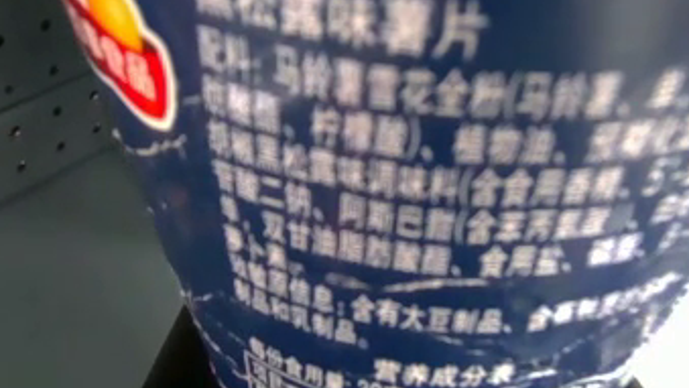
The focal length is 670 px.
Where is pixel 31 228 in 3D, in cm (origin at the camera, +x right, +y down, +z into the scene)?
(-15.6, 1.7, 32.6)

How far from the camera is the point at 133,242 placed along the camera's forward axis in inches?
13.27

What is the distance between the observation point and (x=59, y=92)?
33.7 cm

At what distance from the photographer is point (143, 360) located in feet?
0.94

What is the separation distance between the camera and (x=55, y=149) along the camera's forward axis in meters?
0.35

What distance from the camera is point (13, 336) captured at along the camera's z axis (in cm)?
27.9

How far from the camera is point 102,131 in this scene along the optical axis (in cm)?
37.6

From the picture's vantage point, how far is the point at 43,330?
286 mm

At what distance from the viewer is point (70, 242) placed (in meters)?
0.33

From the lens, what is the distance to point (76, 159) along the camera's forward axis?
36.6 centimetres

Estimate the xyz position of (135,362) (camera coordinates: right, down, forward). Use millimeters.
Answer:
(-92, 74, 286)
